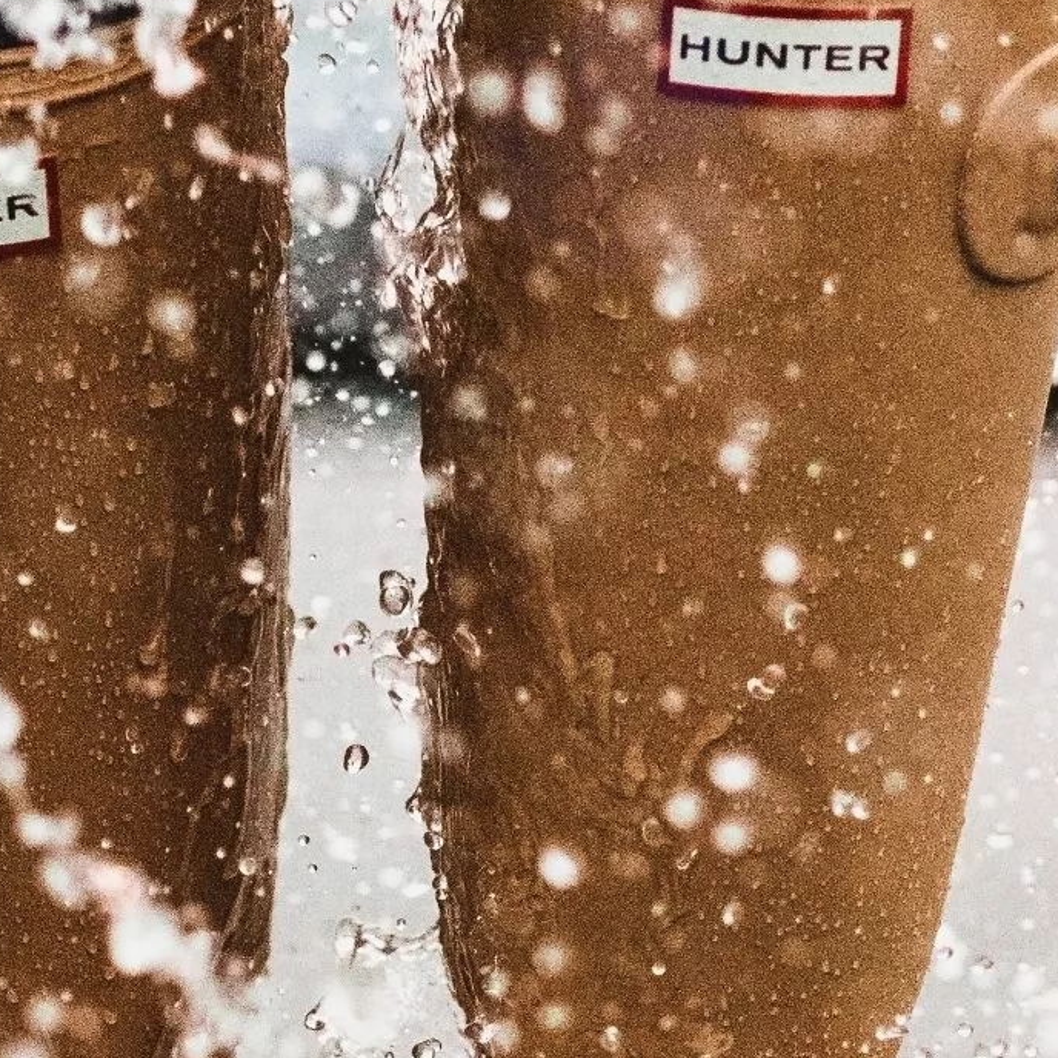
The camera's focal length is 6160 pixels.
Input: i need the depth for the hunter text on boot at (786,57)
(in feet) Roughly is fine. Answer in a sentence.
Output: In camera coordinates, the hunter text on boot at (786,57) has a depth of 4 ft.
